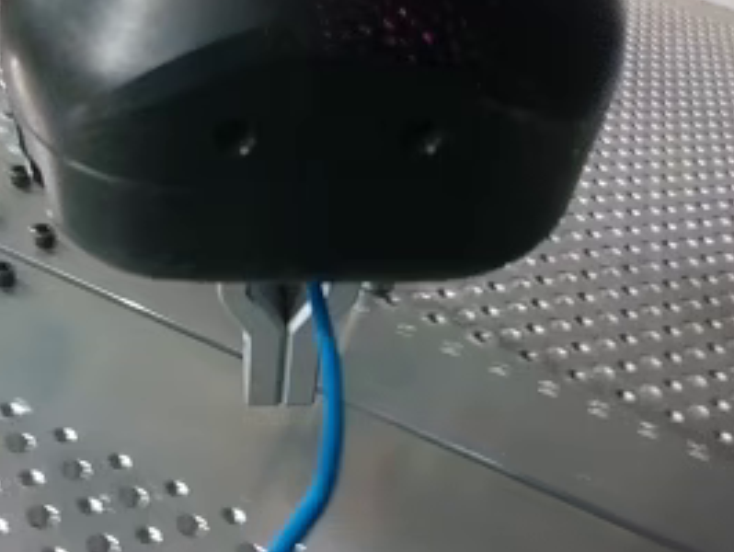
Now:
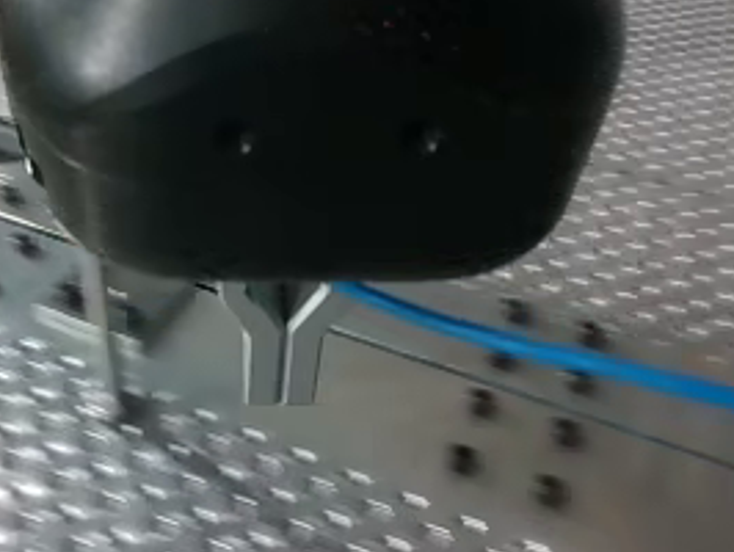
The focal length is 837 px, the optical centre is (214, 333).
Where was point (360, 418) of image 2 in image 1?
out of view
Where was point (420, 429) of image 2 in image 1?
out of view
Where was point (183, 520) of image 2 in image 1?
out of view
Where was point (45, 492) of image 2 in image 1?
out of view
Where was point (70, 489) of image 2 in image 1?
out of view
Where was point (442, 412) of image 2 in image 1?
out of view
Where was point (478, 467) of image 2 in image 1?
out of view
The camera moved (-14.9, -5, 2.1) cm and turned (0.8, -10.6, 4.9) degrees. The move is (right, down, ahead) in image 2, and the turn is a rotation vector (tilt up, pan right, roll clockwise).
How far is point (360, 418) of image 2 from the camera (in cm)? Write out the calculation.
In image 1: out of view, so can't triangulate
Estimated depth ≈ 31.5 cm
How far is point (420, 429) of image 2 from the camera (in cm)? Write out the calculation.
In image 1: out of view, so can't triangulate
Estimated depth ≈ 31.1 cm
